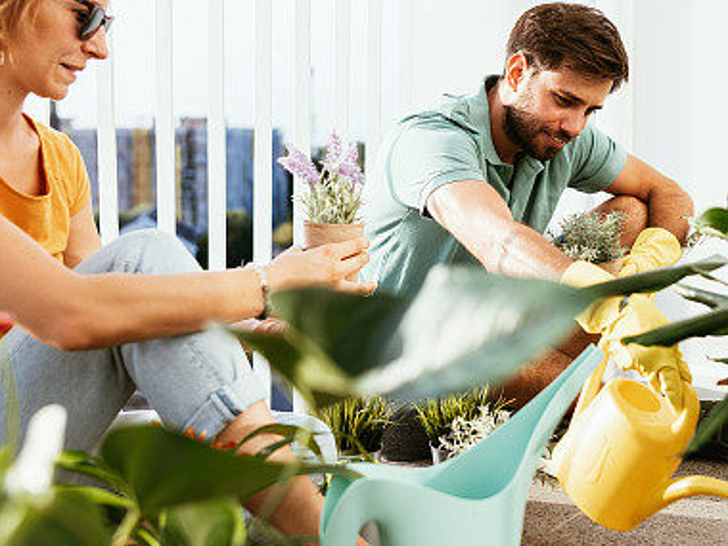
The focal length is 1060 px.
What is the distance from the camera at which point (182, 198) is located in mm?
2469

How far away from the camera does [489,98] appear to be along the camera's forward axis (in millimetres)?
2347

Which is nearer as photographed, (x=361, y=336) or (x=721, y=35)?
(x=361, y=336)

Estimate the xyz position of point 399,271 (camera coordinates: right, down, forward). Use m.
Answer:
(0.08, -0.01, 2.28)

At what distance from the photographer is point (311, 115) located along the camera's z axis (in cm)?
276

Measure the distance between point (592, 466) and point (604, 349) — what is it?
175 mm

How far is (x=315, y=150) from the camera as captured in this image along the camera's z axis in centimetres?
282

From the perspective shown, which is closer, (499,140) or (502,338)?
(502,338)

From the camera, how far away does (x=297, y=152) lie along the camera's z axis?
2179 millimetres

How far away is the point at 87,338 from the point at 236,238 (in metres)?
1.34

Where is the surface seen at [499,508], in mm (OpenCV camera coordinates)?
(155, 267, 1212)

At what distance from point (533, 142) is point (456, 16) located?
3.53ft

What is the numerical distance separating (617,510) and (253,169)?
1402mm

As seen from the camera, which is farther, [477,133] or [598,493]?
[477,133]

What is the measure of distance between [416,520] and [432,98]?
2281 mm

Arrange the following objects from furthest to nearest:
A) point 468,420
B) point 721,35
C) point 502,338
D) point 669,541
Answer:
1. point 721,35
2. point 468,420
3. point 669,541
4. point 502,338

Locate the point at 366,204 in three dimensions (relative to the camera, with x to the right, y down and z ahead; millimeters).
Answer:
(8, -156, 2369)

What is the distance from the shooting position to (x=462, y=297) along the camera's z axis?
64 cm

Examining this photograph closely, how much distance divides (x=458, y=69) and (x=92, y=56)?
1802 mm

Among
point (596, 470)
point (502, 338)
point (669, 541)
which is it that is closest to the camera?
point (502, 338)

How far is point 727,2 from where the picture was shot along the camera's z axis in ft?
9.21

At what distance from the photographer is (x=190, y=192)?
2485mm

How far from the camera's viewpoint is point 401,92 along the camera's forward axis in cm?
318
